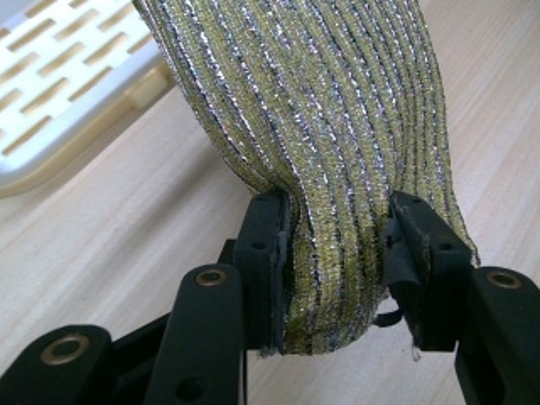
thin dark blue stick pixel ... Not visible
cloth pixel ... (318,127)
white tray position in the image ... (22,108)
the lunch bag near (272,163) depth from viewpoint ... Not visible
